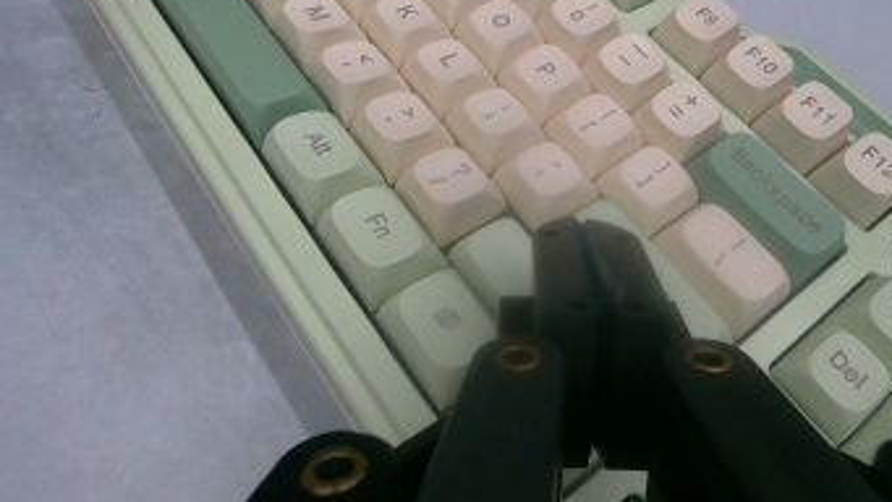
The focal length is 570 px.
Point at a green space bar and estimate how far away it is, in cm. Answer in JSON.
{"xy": [262, 87], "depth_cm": 12.2}
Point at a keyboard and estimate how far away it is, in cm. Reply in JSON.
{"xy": [425, 95], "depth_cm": 13.2}
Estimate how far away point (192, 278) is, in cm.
12.7
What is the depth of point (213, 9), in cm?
13.2
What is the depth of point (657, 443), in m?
0.075
